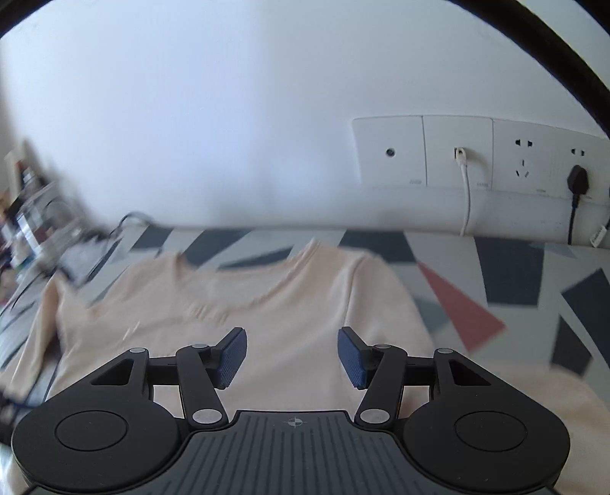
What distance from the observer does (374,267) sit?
31.8cm

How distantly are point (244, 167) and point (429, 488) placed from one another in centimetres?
43.3

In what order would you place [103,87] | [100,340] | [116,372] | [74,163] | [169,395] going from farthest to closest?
[74,163], [103,87], [100,340], [169,395], [116,372]

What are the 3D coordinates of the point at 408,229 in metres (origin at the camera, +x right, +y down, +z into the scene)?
(0.154, -0.045, 0.358)

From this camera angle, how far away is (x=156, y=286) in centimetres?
37.3

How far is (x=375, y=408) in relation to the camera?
59mm

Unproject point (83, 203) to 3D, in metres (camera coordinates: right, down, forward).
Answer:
(-0.638, -0.186, 0.689)

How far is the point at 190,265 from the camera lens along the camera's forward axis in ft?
1.375

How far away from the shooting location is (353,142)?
0.322 meters

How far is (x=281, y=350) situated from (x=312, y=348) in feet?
0.092

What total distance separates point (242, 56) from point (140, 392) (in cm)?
38.2

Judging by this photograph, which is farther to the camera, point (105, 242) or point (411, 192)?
point (105, 242)

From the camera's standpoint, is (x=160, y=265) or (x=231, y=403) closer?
(x=231, y=403)

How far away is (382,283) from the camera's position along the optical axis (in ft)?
0.967

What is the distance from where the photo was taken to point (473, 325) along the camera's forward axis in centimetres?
22.3

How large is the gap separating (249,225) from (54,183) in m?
0.752

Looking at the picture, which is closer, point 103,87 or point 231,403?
point 231,403

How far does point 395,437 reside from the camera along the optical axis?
0.158 ft

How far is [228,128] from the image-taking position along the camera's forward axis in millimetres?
378

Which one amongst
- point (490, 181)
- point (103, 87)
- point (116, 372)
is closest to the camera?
point (116, 372)

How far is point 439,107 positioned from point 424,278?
0.630ft

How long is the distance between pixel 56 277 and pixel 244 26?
0.478m

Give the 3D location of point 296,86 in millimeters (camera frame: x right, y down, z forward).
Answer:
(5, -217, 302)
